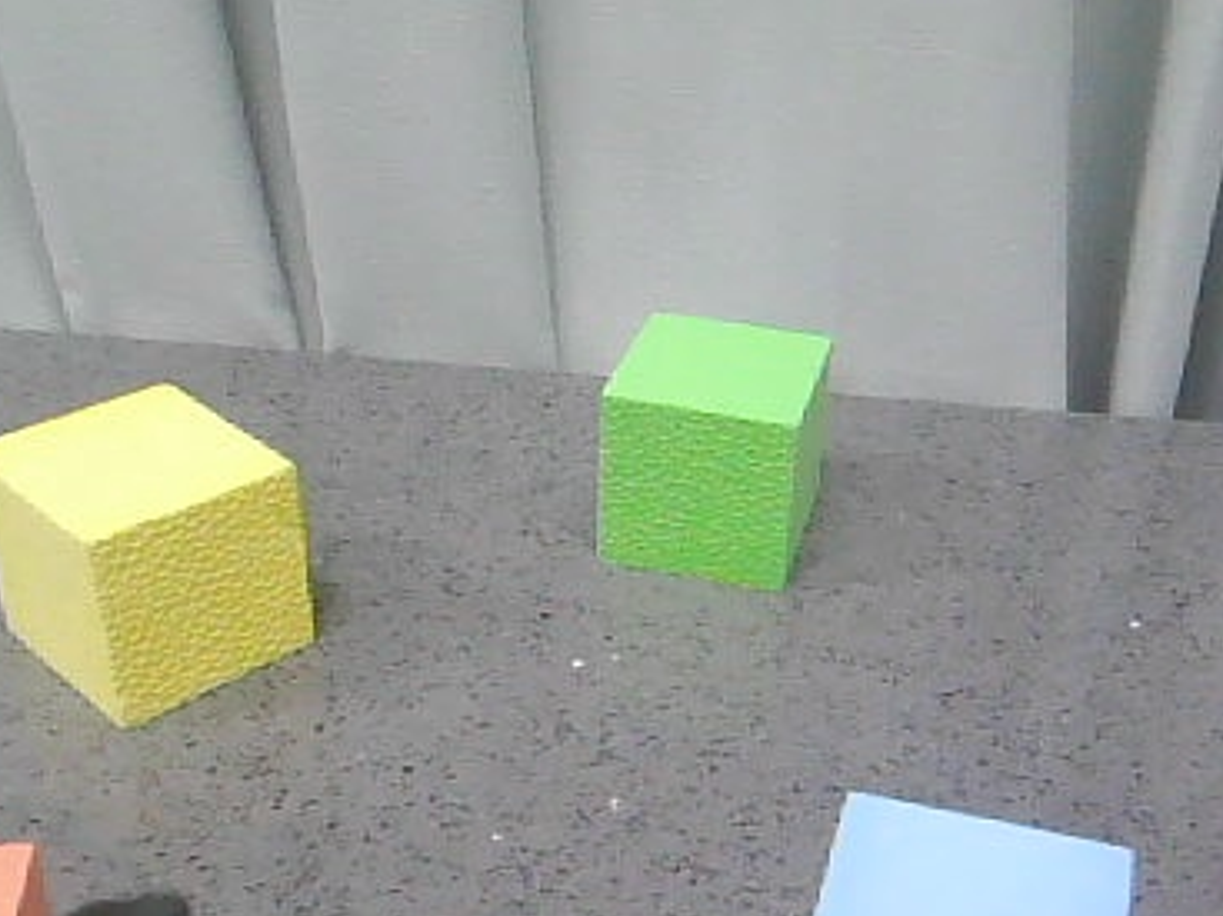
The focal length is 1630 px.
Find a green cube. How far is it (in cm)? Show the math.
Pixel: (708, 404)
Edge pixels: (692, 575), (726, 324)
Span in pixels = √((726 − 692)² + (575 − 324)²) = 253 px
Physical span ≈ 8.2 cm
Depth = focal length × physical span ÷ span in pixels = 1630 × 8.2 ÷ 253 = 52.8 cm
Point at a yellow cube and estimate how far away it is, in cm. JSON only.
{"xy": [144, 524], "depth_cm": 41.6}
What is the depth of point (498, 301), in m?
0.608
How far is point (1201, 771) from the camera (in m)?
0.457
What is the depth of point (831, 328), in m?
0.617
